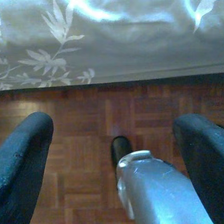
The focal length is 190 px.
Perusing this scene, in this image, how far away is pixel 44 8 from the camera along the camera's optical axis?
235 millimetres

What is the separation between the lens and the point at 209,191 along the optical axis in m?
0.08

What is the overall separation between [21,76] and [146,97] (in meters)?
0.42

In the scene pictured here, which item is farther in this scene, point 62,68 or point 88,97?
point 88,97

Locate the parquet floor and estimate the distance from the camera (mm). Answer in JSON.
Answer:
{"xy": [80, 121], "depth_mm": 650}

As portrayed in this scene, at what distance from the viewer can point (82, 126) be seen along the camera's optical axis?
25.58 inches

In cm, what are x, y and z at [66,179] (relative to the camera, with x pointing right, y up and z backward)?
(-15.9, -23.6, -65.1)

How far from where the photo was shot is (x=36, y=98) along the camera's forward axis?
637 mm

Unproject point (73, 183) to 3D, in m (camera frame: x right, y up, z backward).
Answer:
(-0.138, -0.249, -0.652)

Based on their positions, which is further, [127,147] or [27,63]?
[127,147]

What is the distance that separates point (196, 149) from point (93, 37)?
22.5 cm

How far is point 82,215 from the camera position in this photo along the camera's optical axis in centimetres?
65.5

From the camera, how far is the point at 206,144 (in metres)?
0.08

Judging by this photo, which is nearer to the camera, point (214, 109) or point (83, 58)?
point (83, 58)

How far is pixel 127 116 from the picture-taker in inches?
25.92

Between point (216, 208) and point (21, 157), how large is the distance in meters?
0.07

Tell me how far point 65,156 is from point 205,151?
623 mm

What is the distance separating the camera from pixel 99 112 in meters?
0.65
